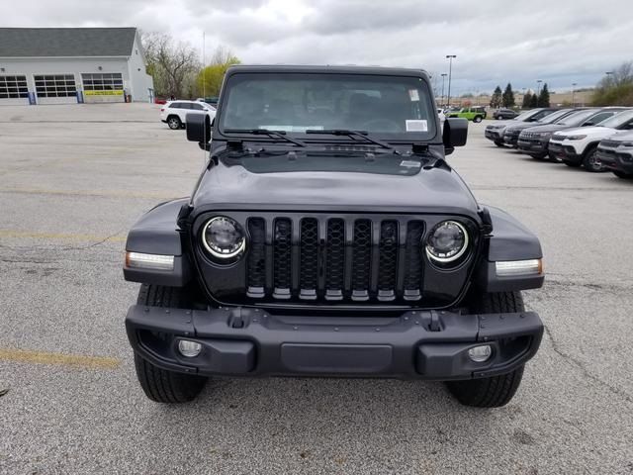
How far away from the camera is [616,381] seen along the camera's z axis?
10.4 feet

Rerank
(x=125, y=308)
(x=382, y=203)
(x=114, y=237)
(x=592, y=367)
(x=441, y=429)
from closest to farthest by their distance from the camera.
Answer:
(x=382, y=203)
(x=441, y=429)
(x=592, y=367)
(x=125, y=308)
(x=114, y=237)

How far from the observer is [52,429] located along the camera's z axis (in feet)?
8.65

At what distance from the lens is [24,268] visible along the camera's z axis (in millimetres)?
5047

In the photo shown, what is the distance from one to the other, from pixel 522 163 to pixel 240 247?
47.0 feet

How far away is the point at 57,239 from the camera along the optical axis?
19.9ft

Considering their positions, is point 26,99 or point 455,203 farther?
point 26,99

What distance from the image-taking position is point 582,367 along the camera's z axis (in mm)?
3354

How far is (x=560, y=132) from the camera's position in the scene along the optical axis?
13961mm

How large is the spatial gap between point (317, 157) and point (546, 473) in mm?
2035

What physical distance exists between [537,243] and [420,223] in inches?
24.5

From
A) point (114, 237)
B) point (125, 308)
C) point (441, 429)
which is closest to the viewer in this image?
point (441, 429)

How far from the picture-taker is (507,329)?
7.39 ft

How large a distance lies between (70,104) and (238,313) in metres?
55.7

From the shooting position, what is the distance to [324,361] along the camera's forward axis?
216cm

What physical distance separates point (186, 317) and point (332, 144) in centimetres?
162

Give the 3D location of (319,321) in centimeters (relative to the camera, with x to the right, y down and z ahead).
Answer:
(2, 38, 230)

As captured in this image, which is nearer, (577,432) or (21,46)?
(577,432)

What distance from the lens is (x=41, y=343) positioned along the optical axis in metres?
3.54

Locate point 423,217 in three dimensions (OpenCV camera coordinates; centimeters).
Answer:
(48, -9, 229)

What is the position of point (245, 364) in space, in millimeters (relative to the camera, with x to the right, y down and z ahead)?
(-303, 545, 2178)

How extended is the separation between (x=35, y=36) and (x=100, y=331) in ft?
197
